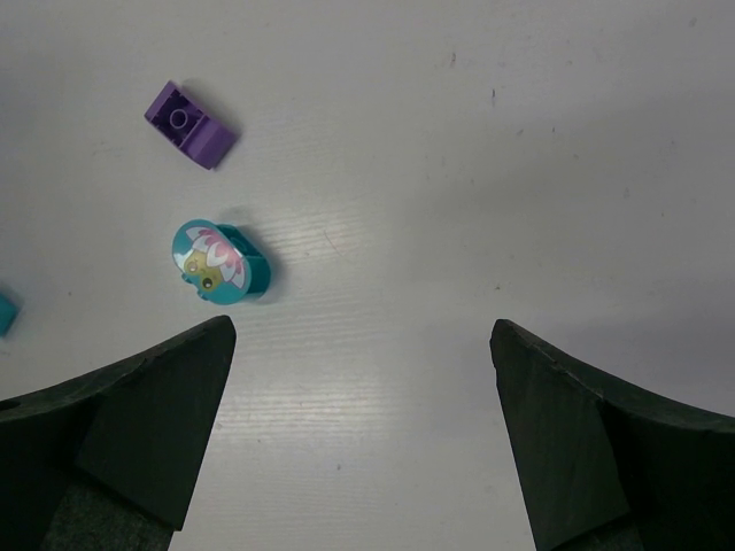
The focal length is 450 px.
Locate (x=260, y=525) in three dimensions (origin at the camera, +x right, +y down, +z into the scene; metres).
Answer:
(-0.082, 0.178, 0.316)

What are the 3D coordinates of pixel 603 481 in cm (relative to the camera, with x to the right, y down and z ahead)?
(3.6, 3.3, 7.2)

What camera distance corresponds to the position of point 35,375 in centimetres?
34.9

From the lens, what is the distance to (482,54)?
0.286m

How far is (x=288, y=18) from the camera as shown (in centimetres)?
30.8

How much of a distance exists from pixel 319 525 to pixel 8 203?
0.342 m

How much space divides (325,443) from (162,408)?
0.220m

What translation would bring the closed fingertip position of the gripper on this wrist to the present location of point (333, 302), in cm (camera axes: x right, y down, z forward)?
(-2.4, 0.1, 15.6)

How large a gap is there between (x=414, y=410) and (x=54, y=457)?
0.802 feet

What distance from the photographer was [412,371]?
0.296 metres

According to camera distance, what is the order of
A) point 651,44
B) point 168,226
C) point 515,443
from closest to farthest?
point 515,443
point 651,44
point 168,226

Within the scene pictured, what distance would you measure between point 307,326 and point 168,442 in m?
0.201

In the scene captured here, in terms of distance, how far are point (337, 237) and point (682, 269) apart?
0.213 meters

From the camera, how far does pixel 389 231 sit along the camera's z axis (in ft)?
0.976

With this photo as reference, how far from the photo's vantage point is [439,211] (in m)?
0.292

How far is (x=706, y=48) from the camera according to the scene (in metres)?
0.263

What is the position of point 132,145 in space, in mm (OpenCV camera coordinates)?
(-181, -95, 332)

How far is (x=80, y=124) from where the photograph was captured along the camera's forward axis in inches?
13.37

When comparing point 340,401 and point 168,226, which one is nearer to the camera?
point 340,401

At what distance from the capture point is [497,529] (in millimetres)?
287

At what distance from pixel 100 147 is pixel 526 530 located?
0.402 m

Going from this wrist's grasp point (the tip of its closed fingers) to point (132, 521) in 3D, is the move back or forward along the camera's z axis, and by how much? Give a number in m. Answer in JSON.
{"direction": "back", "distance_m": 0.056}

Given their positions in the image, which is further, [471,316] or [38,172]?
[38,172]

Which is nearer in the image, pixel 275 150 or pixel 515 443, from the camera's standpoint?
pixel 515 443

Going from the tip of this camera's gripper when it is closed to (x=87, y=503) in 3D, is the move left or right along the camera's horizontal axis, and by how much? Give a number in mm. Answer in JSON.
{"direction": "left", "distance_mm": 46}

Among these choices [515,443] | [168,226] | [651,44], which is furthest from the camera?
[168,226]

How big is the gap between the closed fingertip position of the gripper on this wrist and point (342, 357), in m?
0.161
